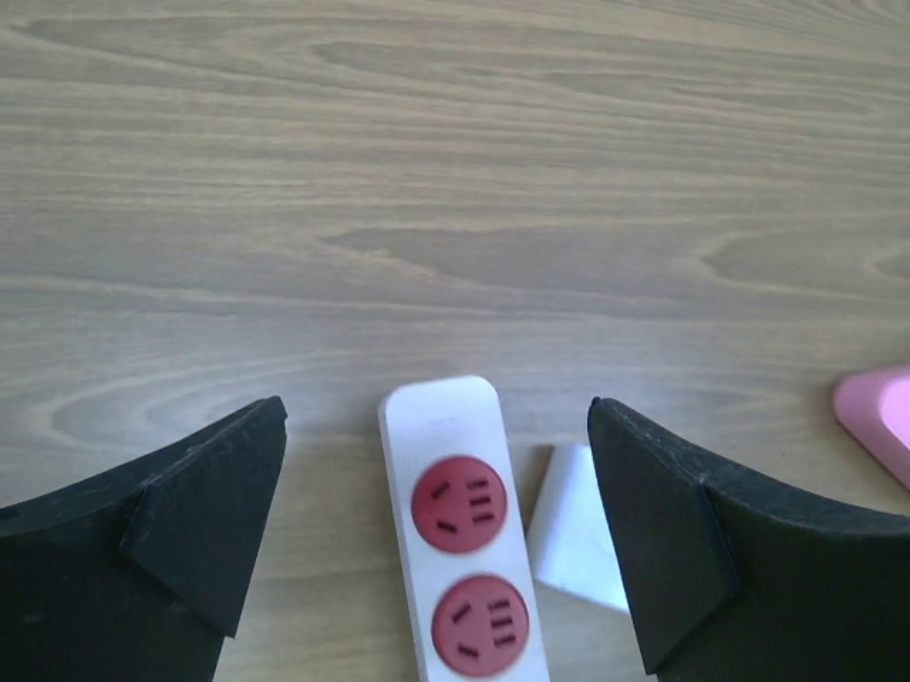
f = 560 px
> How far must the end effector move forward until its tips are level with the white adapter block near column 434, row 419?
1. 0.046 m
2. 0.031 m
2.
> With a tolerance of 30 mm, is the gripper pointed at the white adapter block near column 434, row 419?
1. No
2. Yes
1.
